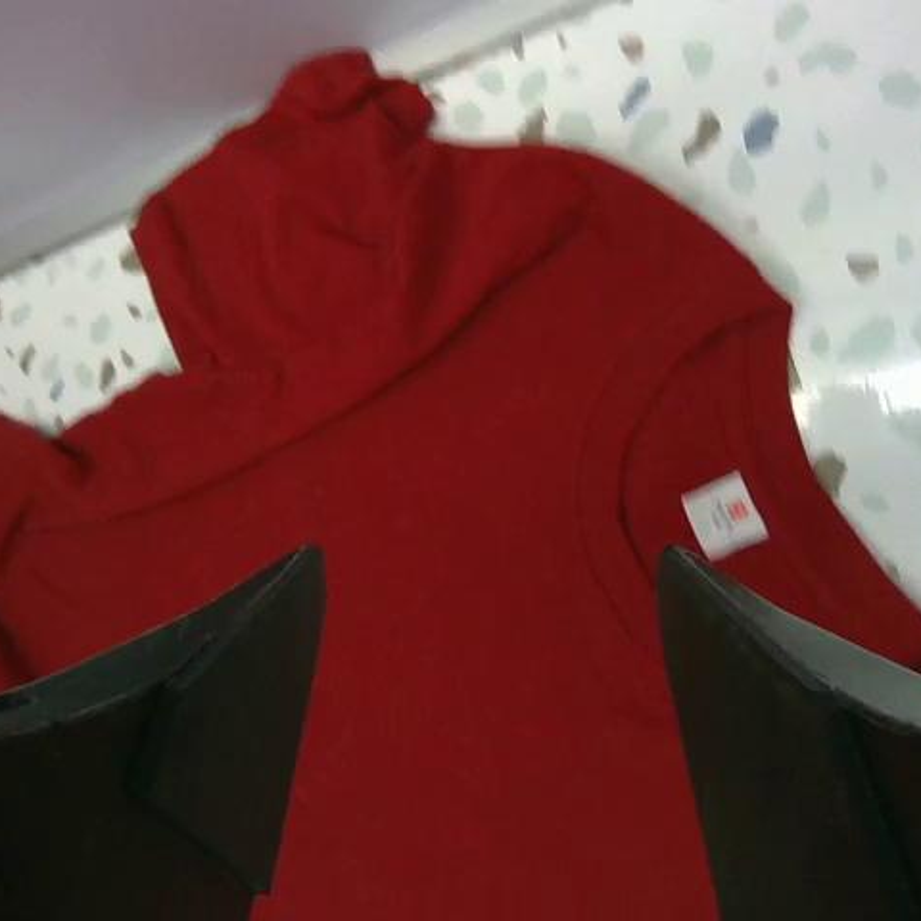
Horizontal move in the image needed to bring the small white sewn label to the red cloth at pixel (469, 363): left.
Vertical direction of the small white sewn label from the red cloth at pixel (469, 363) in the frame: down
